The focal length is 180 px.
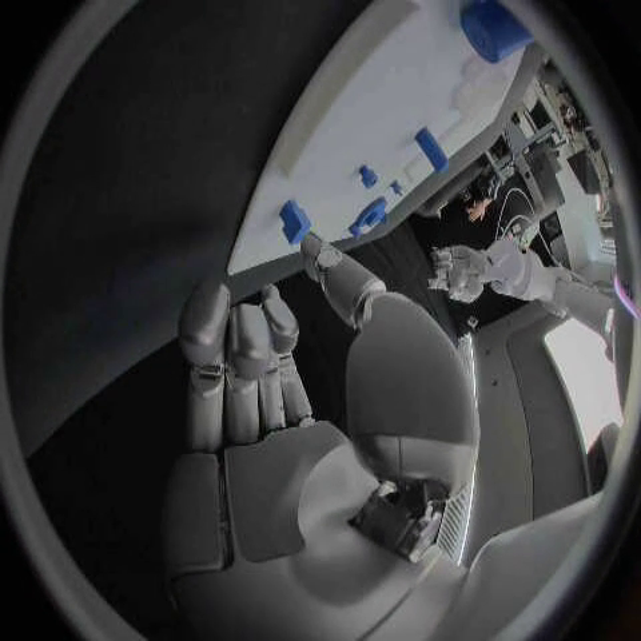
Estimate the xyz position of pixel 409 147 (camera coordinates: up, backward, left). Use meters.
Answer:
(0.139, -0.135, -0.095)

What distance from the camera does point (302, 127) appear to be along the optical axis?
7.3 centimetres

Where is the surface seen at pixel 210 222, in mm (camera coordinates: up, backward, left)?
(54, -106, 72)

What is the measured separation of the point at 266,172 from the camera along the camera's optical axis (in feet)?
0.30

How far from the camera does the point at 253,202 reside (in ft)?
0.35

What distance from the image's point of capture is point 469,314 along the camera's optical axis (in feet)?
8.25

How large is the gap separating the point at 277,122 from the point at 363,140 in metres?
0.06

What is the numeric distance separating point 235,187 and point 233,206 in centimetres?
1.4

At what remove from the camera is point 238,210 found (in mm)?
115

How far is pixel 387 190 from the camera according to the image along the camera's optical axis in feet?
0.75

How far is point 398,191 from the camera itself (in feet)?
0.72

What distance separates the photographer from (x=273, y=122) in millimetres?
72

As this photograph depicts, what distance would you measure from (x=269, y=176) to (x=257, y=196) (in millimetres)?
16

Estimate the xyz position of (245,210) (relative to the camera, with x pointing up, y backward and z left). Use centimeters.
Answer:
(6.5, -12.0, 5.2)

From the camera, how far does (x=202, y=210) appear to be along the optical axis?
9.2 centimetres
